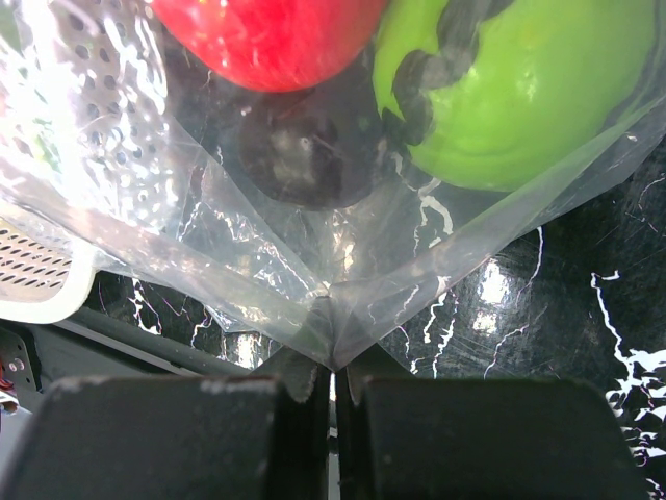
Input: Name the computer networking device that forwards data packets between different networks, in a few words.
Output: A router
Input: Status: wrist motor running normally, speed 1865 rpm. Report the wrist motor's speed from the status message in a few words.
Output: 1865 rpm
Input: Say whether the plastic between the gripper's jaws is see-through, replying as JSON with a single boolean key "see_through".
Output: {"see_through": true}
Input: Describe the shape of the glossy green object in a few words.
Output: Rounded, like a ball
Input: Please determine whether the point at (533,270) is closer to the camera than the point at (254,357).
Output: Yep.
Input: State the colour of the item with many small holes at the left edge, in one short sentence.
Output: The item with holes is white.
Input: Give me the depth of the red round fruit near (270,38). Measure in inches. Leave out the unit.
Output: 4.2
